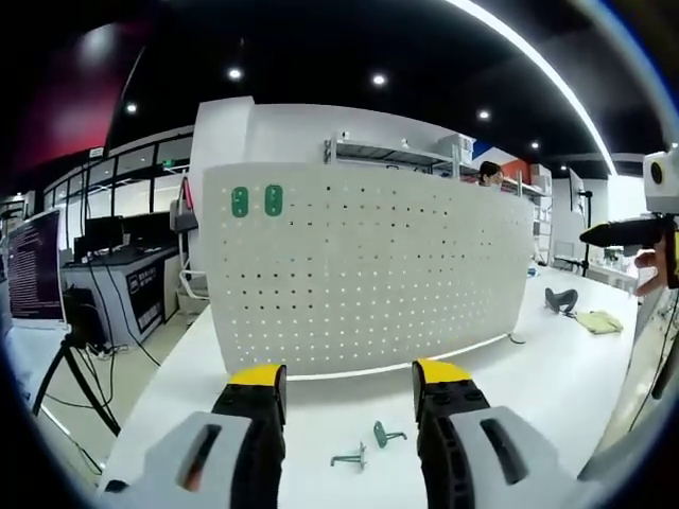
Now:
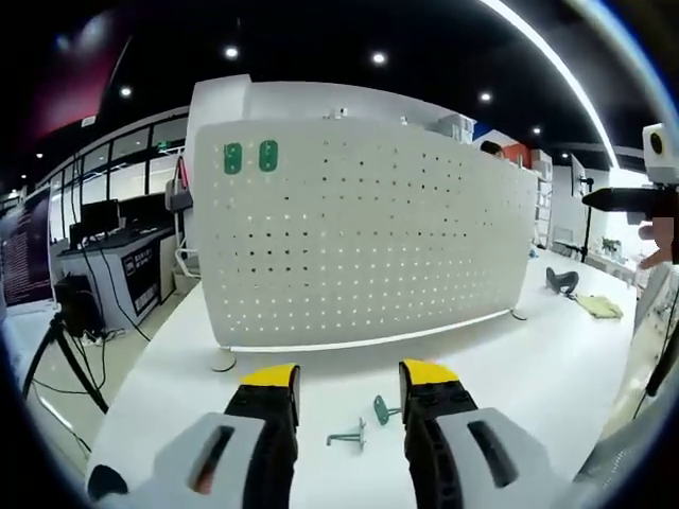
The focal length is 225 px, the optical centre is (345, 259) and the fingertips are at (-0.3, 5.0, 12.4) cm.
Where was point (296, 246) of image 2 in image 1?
[301, 286]
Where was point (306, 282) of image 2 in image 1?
[311, 319]
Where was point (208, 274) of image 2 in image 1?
[218, 309]
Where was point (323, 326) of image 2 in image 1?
[326, 357]
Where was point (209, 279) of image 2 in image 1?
[219, 314]
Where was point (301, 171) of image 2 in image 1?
[305, 214]
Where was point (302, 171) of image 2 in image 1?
[306, 214]
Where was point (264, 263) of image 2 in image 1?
[272, 302]
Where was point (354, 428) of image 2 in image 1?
[355, 451]
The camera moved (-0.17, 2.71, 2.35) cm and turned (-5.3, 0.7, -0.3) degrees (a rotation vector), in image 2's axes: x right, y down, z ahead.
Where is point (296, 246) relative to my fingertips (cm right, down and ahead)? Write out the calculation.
Same point in image 1: (301, 286)
Lens distortion: small
With the camera's turn undone = (301, 286) rotated by (5.3, -0.7, 0.3) degrees = (298, 265)
Shift in y = 265 - 246 = 19 px
Pixels from centre = 265 - 259 = 6 px
Depth = (focal length * move down - pixels from centre * move ahead) / shift = (225 * 2.71 - 6 * 2.35) / 19 = (609.75 - 14.1) / 19 = 595.65 / 19 = 31.3 cm
Right of the camera ~ -7.0 cm
Down from the camera ~ -1.8 cm
From the fingertips = (right, down, depth) - fingertips = (-7.0, -1.8, 31.3) - (-0.3, 5.0, 12.4) = (-6.7, -6.8, 18.9) cm
Is that point where the fingertips would close? no
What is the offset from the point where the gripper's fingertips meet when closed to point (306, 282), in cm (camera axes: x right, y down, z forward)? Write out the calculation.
Same point in image 1: (311, 319)
Lens distortion: too large to triangulate
Depth ~ 33.1 cm
Right of the camera ~ -5.9 cm
Down from the camera ~ 3.5 cm
From the fingertips = (right, down, depth) - fingertips = (-5.9, 3.5, 33.1) - (-0.3, 5.0, 12.4) = (-5.6, -1.5, 20.7) cm
Is that point where the fingertips would close? no
